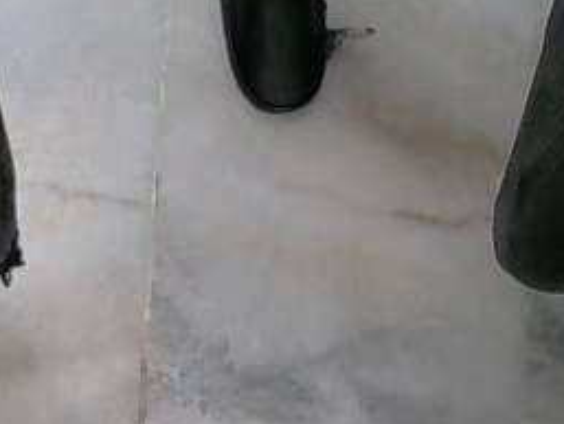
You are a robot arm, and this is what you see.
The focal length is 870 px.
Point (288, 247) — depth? around 24.6 inches
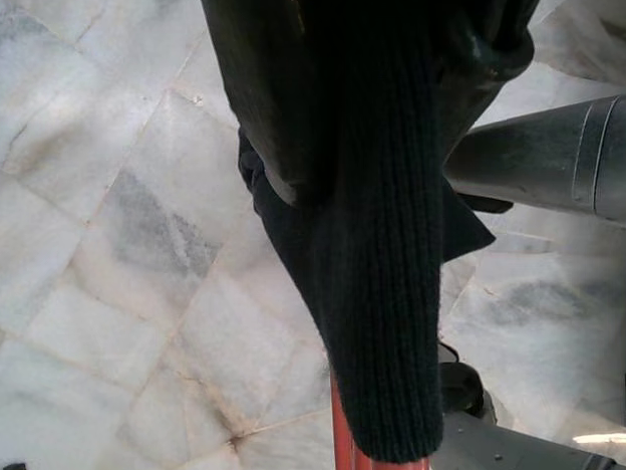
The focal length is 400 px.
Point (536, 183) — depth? around 11.4 inches
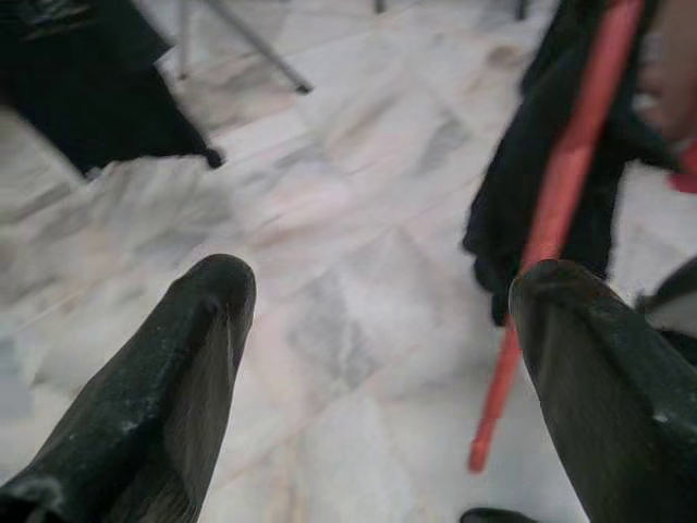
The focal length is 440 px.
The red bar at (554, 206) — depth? around 11.0 inches
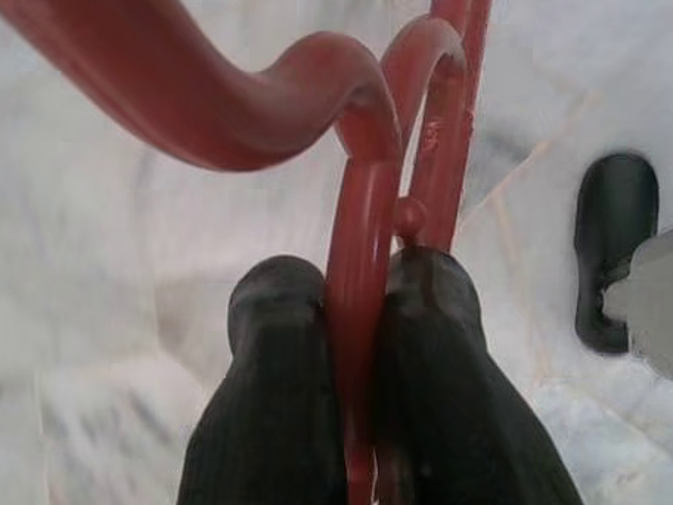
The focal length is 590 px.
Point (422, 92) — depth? around 4.0 inches
